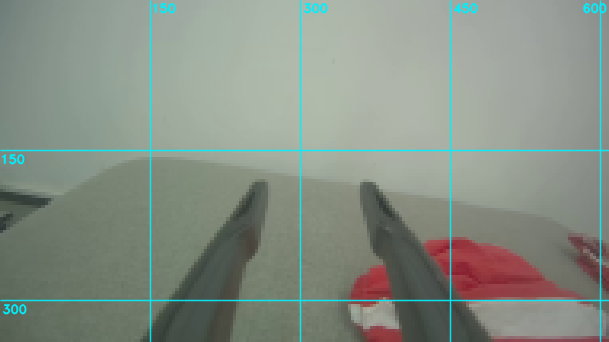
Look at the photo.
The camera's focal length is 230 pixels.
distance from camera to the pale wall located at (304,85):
59.7 centimeters
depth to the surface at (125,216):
29.7 centimeters
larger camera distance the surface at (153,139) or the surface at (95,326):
the surface at (153,139)
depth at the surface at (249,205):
9.3 centimeters
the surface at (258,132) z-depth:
64.5 centimeters
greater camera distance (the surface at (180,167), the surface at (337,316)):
the surface at (180,167)
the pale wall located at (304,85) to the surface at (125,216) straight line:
48.0 centimeters
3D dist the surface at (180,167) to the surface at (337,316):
39.3 centimeters
